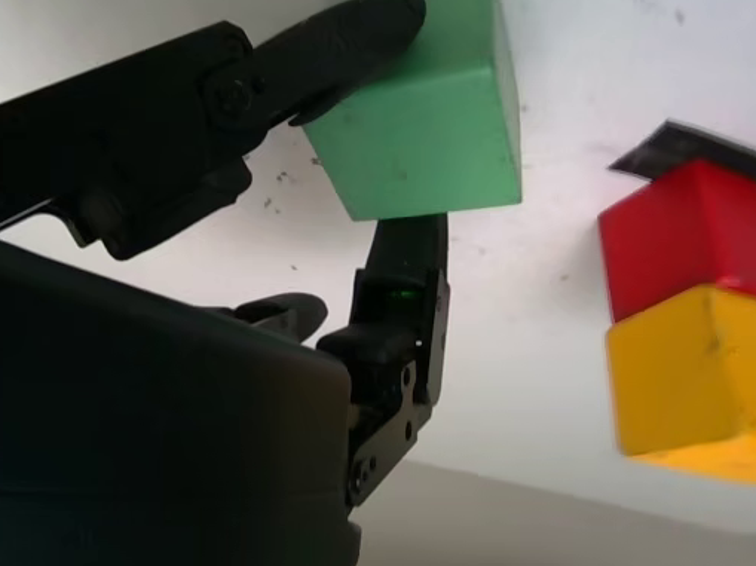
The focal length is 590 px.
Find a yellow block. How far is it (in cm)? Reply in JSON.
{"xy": [685, 358], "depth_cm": 17.8}
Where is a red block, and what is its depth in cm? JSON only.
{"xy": [689, 231], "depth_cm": 19.5}
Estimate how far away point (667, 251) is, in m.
0.201
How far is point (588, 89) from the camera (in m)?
0.185
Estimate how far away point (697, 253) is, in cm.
19.0
